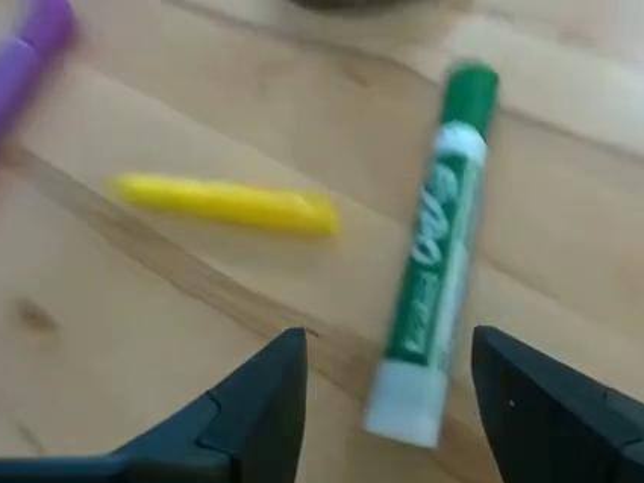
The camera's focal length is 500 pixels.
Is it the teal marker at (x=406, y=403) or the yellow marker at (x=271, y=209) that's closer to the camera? The teal marker is the nearer one.
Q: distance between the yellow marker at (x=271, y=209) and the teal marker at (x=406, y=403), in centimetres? That's roughly 7.5cm.
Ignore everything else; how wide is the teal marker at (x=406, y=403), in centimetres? Just about 1.6cm.
